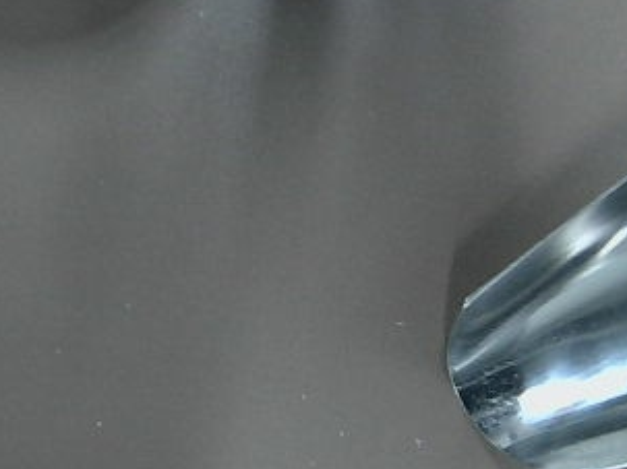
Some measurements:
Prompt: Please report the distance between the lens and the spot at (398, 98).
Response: about 0.355 m

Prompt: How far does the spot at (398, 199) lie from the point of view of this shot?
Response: about 0.351 m

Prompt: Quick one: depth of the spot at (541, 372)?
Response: about 0.332 m

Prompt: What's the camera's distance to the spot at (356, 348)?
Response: about 0.345 m

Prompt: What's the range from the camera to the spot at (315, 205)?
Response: about 0.349 m

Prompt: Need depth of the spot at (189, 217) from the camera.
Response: about 0.345 m

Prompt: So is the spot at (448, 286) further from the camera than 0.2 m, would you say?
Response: yes

